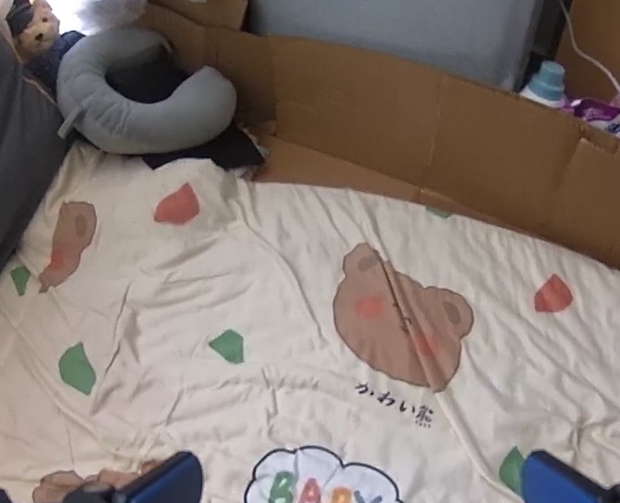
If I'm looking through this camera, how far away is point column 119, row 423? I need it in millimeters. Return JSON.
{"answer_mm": 532}
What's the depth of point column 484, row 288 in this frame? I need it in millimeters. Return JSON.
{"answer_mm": 651}
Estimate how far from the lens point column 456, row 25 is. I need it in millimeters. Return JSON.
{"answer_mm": 628}
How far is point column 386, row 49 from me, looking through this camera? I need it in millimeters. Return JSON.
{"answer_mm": 697}
